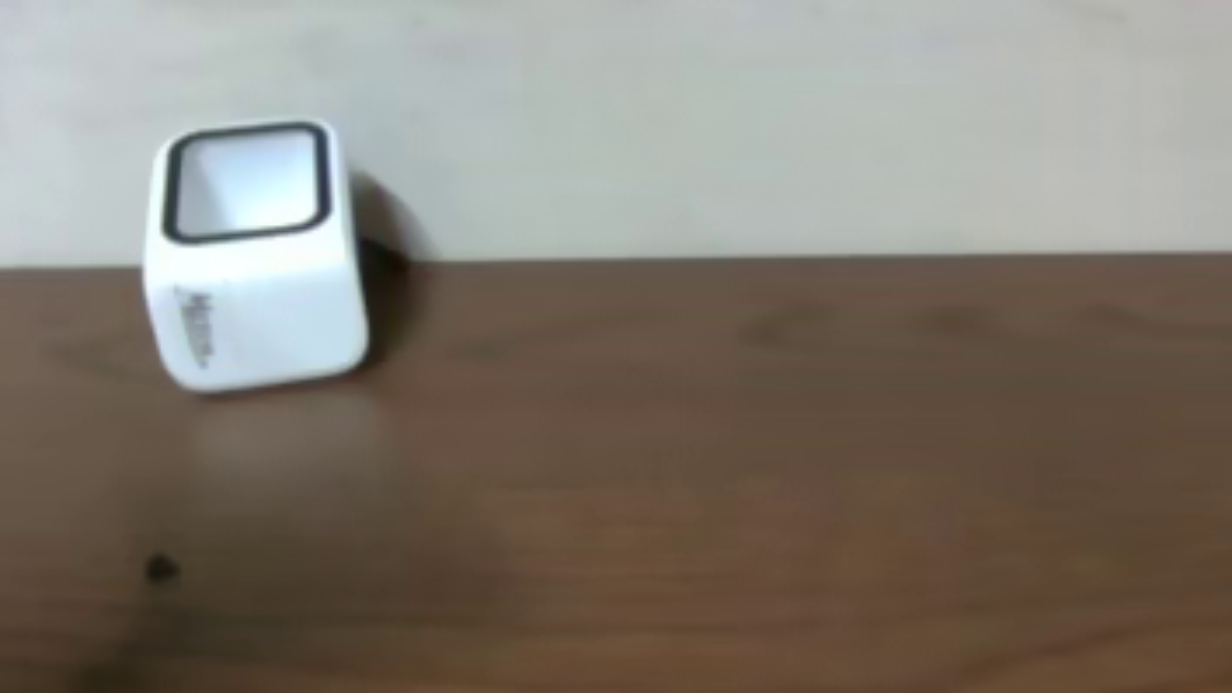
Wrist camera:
<question>Placing a thin print of this photo face down on a lightbox and looking down through the paper, which side would the scanner appear on: right or left?</question>
<answer>Right.</answer>
<question>If a hand at the photo's centre retreats from the scanner, does it go left or right?</question>
<answer>Right.</answer>
